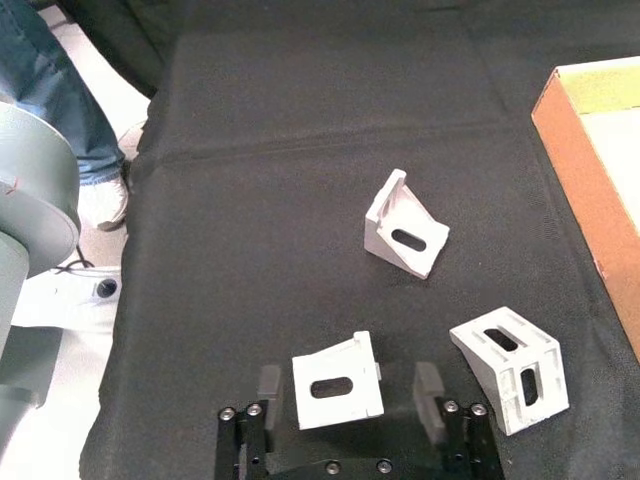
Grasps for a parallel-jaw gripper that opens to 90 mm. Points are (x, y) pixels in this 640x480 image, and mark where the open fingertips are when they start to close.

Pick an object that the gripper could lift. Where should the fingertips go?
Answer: [[364, 267], [422, 191]]

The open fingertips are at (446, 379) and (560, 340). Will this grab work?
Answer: Yes

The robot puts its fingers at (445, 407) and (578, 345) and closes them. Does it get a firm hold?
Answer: Yes

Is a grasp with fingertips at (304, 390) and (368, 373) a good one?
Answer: No

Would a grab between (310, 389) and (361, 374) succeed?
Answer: No

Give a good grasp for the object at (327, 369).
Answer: [[274, 392], [397, 370]]

